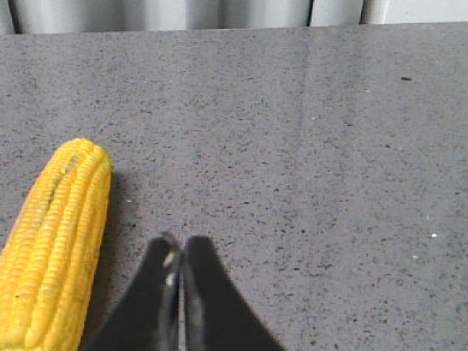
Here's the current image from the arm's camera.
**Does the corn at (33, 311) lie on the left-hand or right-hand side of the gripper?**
Left.

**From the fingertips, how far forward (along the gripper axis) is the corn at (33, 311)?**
About 118 millimetres.

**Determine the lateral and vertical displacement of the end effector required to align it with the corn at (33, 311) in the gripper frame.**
Left by 64 millimetres, down by 101 millimetres.

